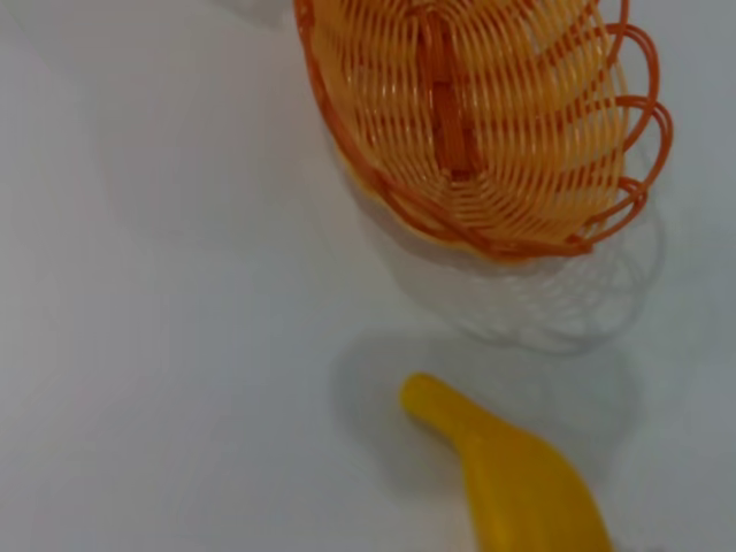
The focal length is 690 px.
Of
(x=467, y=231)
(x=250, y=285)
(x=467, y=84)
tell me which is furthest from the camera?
(x=467, y=84)

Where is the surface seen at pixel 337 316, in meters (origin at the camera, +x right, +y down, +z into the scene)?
(-0.013, 0.013, 0.231)

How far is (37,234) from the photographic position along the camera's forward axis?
226 millimetres

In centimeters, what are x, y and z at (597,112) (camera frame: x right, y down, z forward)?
(8.0, -6.0, 25.3)

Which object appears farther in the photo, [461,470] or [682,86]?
[682,86]

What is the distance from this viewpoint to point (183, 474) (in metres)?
0.202

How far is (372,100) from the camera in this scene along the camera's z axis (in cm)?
25.5

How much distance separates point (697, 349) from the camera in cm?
24.7

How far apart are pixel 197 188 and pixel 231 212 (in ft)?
0.049

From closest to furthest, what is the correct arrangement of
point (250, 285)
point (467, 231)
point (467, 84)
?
point (467, 231), point (250, 285), point (467, 84)

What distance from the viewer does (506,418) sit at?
225 mm

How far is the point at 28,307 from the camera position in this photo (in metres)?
0.216

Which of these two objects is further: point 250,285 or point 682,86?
point 682,86

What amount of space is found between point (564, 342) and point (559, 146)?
0.073m

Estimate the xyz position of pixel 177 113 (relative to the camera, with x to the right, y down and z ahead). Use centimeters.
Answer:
(-7.1, -5.9, 25.4)

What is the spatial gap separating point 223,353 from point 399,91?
0.118m

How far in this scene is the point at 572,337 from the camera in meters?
0.241

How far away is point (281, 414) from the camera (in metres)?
0.214

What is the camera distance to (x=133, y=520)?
0.195 metres

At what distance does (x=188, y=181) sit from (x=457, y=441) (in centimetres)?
12.7

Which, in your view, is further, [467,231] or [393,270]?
[393,270]

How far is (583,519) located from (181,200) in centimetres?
16.0

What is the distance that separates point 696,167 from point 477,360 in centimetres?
12.9
